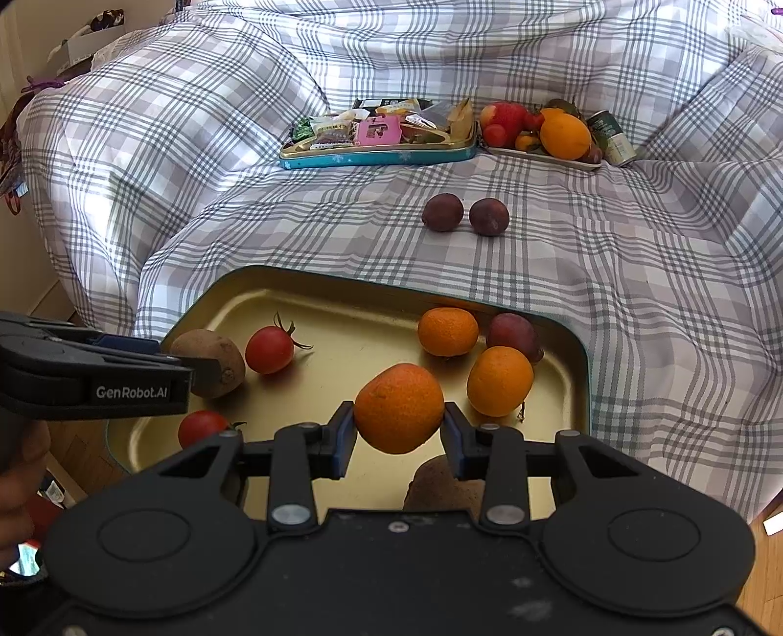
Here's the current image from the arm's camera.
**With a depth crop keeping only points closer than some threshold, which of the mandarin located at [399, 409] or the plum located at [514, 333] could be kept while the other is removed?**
the mandarin

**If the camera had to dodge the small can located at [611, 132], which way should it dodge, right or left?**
left

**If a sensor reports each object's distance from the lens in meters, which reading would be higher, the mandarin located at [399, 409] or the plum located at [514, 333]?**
the plum

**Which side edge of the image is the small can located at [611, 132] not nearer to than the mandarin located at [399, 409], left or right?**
left

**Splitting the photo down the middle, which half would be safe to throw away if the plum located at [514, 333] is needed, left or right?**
left

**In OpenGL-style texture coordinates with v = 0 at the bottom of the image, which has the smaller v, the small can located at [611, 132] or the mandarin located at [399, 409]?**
the mandarin

